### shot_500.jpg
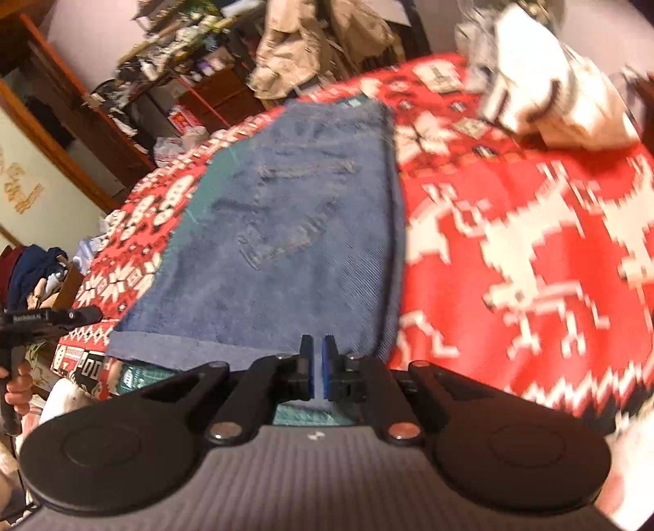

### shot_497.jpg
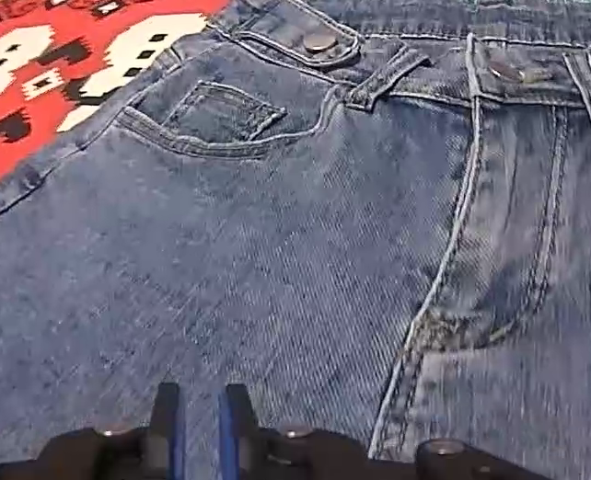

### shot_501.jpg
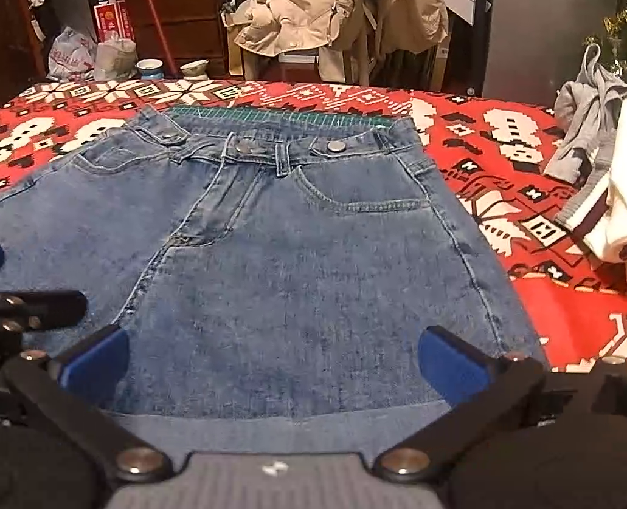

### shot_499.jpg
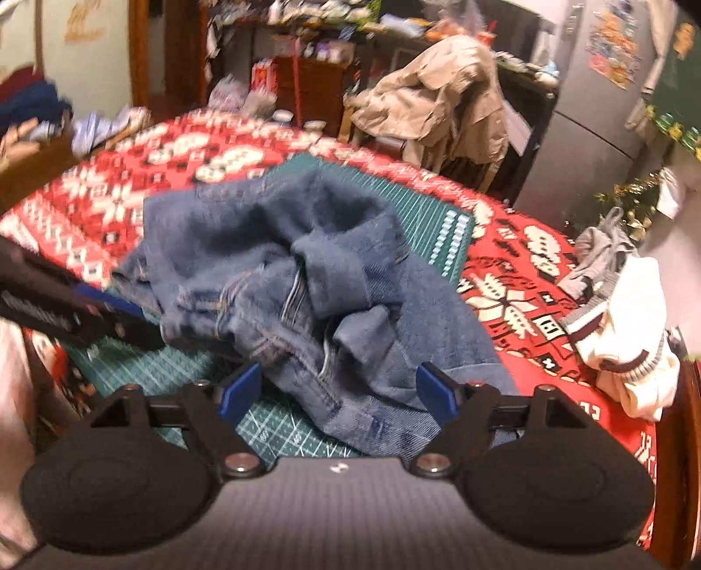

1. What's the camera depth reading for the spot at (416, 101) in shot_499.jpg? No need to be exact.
About 97 centimetres
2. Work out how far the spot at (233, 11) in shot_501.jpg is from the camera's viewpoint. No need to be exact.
About 168 centimetres
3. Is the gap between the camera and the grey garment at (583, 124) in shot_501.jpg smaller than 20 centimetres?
Nope
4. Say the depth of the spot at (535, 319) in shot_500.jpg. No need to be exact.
About 15 centimetres
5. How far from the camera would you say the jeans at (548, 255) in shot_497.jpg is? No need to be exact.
About 21 centimetres
